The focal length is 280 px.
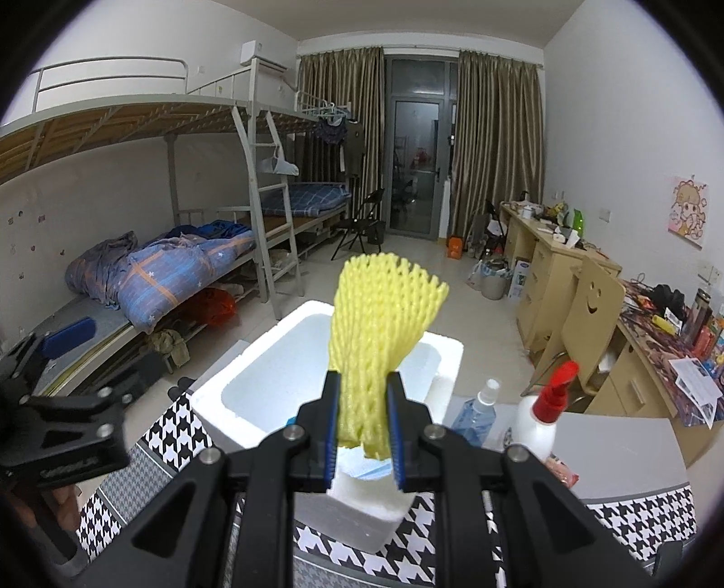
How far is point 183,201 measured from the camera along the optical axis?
6.580 feet

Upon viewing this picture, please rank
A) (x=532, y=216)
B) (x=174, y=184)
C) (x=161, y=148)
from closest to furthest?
(x=161, y=148), (x=174, y=184), (x=532, y=216)

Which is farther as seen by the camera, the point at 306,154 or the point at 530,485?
the point at 306,154

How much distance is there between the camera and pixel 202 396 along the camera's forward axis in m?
0.180

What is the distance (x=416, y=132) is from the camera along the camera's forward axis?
308.1cm

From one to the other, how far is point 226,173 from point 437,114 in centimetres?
268.3

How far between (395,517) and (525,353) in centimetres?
188.4

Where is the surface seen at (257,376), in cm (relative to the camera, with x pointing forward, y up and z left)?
(22.7, -6.0, 9.2)

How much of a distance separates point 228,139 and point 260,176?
117.3 cm

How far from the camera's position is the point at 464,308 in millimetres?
2121

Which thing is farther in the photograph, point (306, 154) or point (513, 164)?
point (306, 154)

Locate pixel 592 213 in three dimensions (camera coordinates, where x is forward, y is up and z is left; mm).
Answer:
(1563, 761, -1850)

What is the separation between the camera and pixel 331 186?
3358mm

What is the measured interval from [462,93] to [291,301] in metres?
3.179

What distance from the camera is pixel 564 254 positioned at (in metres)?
1.272

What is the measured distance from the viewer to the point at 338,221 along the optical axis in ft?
10.805

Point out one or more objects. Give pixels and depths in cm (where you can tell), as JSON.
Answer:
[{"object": "white foam box", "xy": [254, 394], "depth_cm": 22.5}, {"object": "yellow foam net sleeve", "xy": [382, 326]}, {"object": "red trigger", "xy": [554, 400], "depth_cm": 17.4}, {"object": "clear spray bottle", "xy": [475, 415]}]

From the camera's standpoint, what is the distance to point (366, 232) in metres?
3.280
